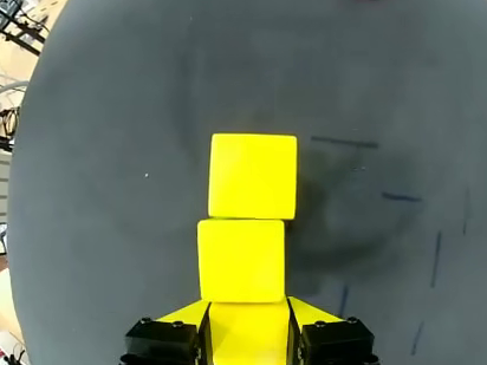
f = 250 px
What's the minimum gripper opening that fits around the yellow cube seen at column 254, row 165? Report lengths in centimeters. Answer: about 3.1 cm
What distance separates the yellow cube seen at column 254, row 165 from the camera? Report lengths in centimeters. Answer: about 8.7 cm
